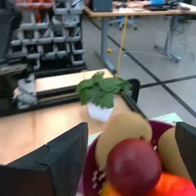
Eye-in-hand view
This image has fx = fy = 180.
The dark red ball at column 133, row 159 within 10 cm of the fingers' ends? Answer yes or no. yes
